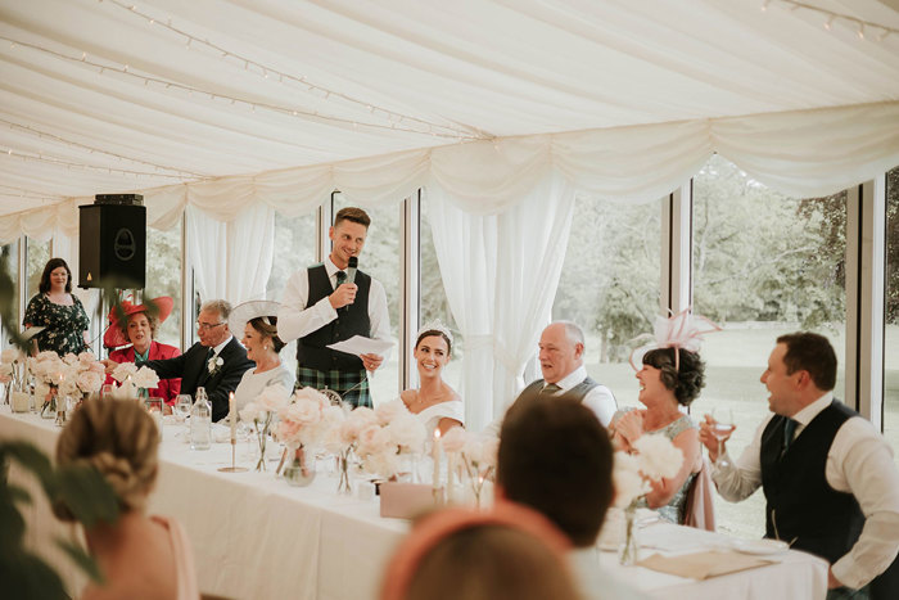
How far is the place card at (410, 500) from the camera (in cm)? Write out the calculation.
Edges: (379, 500), (435, 502)
Physical span ≈ 17.0 cm
Span in pixels = √((435 − 379)² + (502 − 500)²) = 56 px
Focal length ≈ 920 px
Depth = focal length × physical span ÷ span in pixels = 920 × 17.0 ÷ 56 = 279.3 cm
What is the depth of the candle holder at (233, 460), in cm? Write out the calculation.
Edges: (233, 437), (233, 472)
Physical span ≈ 13.5 cm
Span in pixels = 472 − 437 = 35 px
Depth = focal length × physical span ÷ span in pixels = 920 × 13.5 ÷ 35 = 354.9 cm
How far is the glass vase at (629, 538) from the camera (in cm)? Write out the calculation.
Edges: (628, 506), (628, 565)
Physical span ≈ 15.3 cm
Span in pixels = 565 − 506 = 59 px
Depth = focal length × physical span ÷ span in pixels = 920 × 15.3 ÷ 59 = 238.6 cm
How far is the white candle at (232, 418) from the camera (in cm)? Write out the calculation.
Edges: (232, 392), (232, 445)
Physical span ≈ 21.0 cm
Span in pixels = 445 − 392 = 53 px
Depth = focal length × physical span ÷ span in pixels = 920 × 21.0 ÷ 53 = 364.5 cm
